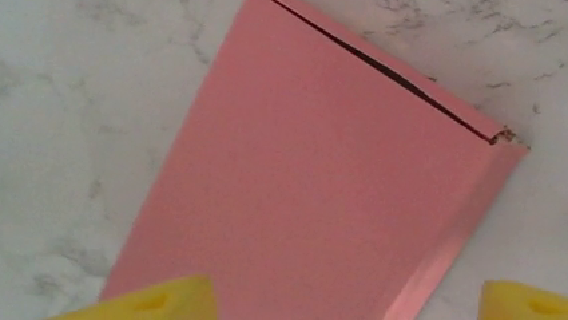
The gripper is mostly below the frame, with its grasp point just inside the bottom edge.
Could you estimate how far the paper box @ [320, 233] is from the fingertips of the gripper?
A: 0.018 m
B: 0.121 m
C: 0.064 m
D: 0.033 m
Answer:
B
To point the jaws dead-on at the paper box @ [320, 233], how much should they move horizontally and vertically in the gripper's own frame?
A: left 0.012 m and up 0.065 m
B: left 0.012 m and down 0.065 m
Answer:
B
